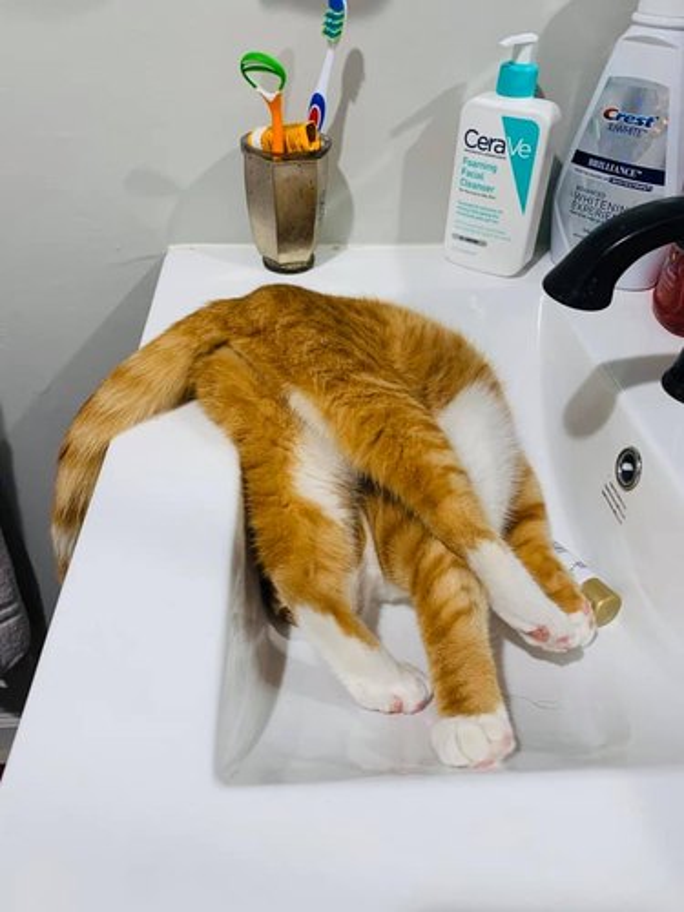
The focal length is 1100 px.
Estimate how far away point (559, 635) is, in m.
0.66
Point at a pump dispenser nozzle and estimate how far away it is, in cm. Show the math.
Pixel: (518, 66)
Opposite edges: (513, 97), (526, 31)
Span in the image = sqrt((526 - 513)^2 + (97 - 31)^2) = 67 px
Physical span ≈ 4.6 cm
Distance = focal length * physical span / span in the image = 1100 * 4.6 / 67 = 75.5 cm
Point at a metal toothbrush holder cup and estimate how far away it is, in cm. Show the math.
Pixel: (285, 203)
Opposite edges: (285, 154), (287, 270)
Span in the image = sqrt((287 - 285)^2 + (270 - 154)^2) = 116 px
Physical span ≈ 8.4 cm
Distance = focal length * physical span / span in the image = 1100 * 8.4 / 116 = 79.7 cm
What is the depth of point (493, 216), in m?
0.81
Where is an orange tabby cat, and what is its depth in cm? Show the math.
Pixel: (360, 489)
Opposite edges: (181, 321), (564, 650)
Span in the image = sqrt((564 - 181)^2 + (650 - 321)^2) = 505 px
Physical span ≈ 32.1 cm
Distance = focal length * physical span / span in the image = 1100 * 32.1 / 505 = 69.9 cm
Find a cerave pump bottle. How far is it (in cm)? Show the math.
Pixel: (502, 168)
Opposite edges: (484, 270), (526, 33)
Span in the image = sqrt((526 - 484)^2 + (270 - 33)^2) = 241 px
Physical span ≈ 17.2 cm
Distance = focal length * physical span / span in the image = 1100 * 17.2 / 241 = 78.5 cm
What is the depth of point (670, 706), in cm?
62.3
